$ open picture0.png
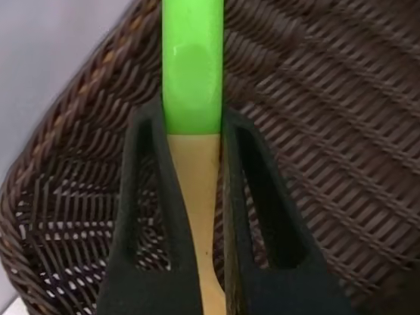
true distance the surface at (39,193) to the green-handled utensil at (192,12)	17.4 cm.
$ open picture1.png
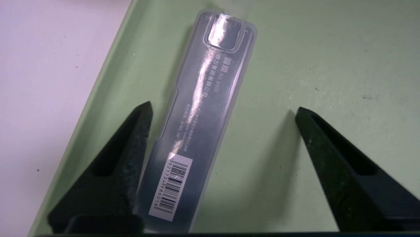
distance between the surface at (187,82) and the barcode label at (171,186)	5.6 cm.
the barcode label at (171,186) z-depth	11.2 cm.
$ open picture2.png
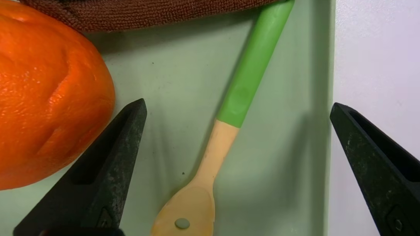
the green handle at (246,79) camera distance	12.9 cm.
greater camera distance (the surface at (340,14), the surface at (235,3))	The surface at (340,14).
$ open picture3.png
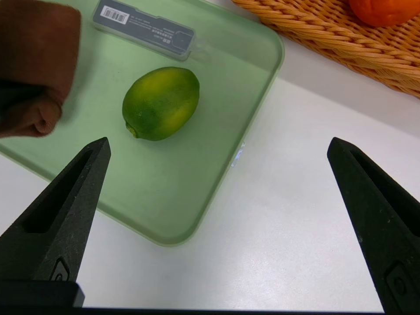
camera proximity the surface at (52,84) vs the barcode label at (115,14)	The surface at (52,84).
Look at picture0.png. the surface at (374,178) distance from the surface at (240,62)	9.2 cm.
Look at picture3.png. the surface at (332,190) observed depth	31.1 cm.
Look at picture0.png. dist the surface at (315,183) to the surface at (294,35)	8.2 cm.
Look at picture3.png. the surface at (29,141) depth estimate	32.9 cm.
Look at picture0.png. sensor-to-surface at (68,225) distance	26.6 cm.
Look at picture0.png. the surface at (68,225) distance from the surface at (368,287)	16.0 cm.
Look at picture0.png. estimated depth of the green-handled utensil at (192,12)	10.7 cm.
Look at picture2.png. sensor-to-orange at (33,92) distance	8.3 cm.
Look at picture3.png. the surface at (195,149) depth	32.1 cm.
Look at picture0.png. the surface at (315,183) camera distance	27.4 cm.
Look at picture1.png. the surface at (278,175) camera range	12.9 cm.
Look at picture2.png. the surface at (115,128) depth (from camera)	10.3 cm.
